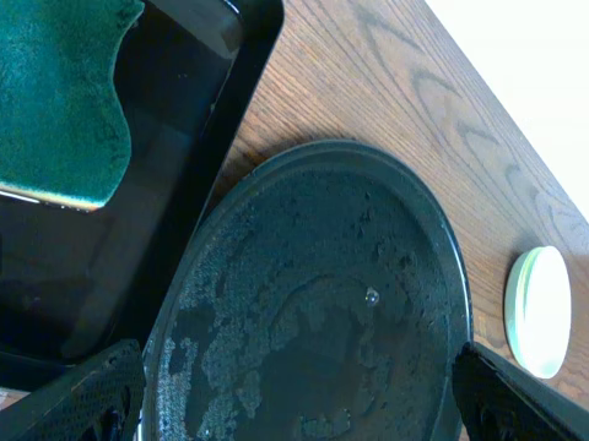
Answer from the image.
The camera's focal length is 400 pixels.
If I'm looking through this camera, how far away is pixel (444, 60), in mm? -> ~476 millimeters.
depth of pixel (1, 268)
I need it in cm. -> ~19.4 centimeters.
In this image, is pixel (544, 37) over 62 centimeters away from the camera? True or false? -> False.
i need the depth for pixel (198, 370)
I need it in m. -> ~0.253 meters.
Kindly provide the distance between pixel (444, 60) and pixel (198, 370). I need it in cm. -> ~43.7 centimeters.
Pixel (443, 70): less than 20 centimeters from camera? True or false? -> False.
